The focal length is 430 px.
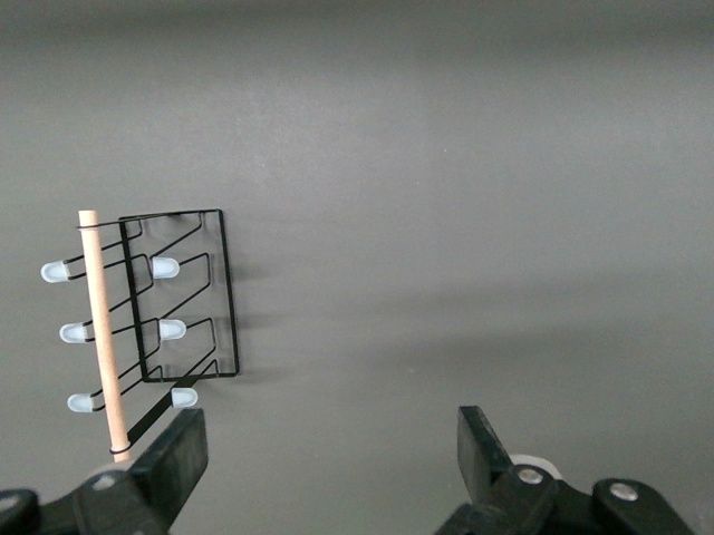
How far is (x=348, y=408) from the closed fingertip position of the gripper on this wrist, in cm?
45.0

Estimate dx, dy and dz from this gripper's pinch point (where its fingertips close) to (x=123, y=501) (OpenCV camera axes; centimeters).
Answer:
(-4.3, -1.0, -6.7)

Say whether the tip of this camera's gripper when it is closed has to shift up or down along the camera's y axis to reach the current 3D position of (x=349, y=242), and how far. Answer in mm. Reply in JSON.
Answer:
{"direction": "up", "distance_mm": 101}

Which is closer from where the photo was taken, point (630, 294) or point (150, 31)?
point (150, 31)

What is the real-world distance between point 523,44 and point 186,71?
1.348ft

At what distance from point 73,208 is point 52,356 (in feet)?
0.68

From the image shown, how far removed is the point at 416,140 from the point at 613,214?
0.884ft

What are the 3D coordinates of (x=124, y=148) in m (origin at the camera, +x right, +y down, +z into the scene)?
(-0.298, -0.156, 0.541)

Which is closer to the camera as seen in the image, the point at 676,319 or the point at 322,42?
the point at 322,42

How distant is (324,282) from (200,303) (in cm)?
16.8

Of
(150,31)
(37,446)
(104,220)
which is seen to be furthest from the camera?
(37,446)

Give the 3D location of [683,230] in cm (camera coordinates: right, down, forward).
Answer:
(41.6, -5.4, 55.3)

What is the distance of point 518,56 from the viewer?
1.705 feet

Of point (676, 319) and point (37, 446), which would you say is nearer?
point (676, 319)

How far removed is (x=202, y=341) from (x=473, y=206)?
400 millimetres

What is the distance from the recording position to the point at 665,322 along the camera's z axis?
22.55 inches

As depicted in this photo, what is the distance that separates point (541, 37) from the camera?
516mm

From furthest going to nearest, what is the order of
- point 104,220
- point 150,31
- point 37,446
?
point 37,446, point 104,220, point 150,31

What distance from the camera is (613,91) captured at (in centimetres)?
52.6

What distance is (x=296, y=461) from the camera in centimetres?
61.1

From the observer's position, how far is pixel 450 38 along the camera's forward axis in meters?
0.52

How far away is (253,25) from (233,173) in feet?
0.58

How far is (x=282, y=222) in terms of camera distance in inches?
21.85

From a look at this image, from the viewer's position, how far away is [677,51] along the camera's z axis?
0.52 metres

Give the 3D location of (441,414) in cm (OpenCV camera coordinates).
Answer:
(11.2, 19.6, 59.7)

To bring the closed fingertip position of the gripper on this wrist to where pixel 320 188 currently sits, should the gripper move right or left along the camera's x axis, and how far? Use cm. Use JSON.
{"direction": "left", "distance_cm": 4.0}

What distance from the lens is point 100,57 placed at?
1.719ft
